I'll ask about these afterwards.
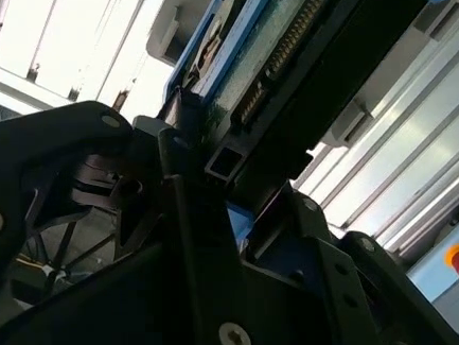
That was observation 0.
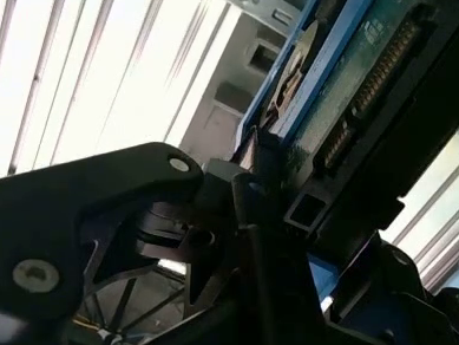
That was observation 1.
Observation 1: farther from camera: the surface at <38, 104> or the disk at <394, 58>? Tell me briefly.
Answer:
The surface at <38, 104>, by depth.
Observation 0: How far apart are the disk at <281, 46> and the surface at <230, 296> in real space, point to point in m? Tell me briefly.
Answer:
Estimated: 0.062 m.
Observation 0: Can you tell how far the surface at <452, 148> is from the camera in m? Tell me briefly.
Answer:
0.432 m, roughly.
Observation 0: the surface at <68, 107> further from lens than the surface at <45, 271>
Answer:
no
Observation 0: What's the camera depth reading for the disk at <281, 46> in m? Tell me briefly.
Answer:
Roughly 0.104 m.
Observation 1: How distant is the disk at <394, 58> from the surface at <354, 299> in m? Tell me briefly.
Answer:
Around 0.059 m, point to point.
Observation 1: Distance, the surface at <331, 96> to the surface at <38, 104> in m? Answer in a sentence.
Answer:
That's roughly 0.456 m.
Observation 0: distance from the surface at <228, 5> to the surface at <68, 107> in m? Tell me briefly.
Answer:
Looks like 0.097 m.
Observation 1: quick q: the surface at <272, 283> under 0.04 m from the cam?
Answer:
no
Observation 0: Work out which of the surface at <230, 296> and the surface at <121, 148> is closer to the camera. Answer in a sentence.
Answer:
The surface at <230, 296> is closer to the camera.
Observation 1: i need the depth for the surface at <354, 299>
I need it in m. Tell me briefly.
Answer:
Around 0.115 m.
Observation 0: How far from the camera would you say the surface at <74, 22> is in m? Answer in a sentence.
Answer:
It's 0.340 m away.
